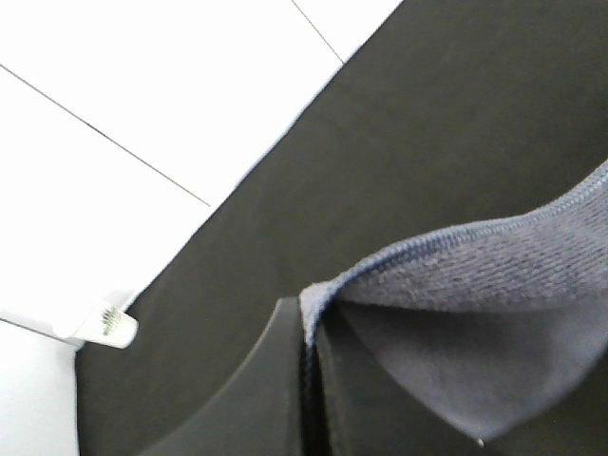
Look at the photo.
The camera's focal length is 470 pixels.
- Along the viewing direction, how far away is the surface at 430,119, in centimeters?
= 67.3
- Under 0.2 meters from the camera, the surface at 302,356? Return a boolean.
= True
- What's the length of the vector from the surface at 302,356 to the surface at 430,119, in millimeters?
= 626
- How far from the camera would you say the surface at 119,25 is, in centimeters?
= 71.1
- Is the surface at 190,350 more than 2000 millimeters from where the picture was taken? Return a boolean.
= False
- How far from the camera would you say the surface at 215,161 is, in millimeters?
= 881
